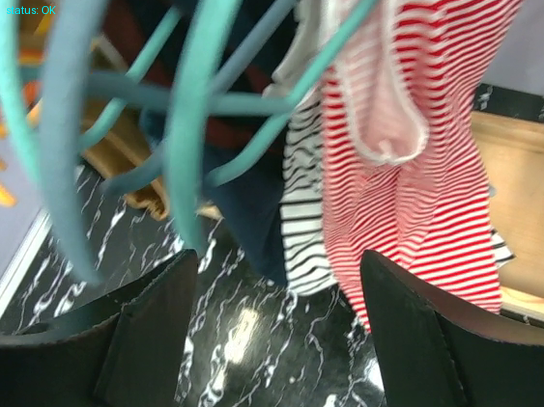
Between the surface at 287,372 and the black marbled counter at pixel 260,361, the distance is four centimetres.
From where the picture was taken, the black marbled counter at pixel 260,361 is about fifty-one centimetres away.
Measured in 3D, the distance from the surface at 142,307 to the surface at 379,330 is seven centimetres.
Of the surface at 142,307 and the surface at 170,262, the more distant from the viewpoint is the surface at 170,262.
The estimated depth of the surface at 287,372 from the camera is fifty centimetres.
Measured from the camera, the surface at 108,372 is eight centimetres away.
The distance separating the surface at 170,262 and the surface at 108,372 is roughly five centimetres.
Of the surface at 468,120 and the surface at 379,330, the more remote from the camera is the surface at 468,120.
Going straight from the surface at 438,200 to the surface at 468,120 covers ten centimetres.
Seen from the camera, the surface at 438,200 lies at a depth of forty-one centimetres.
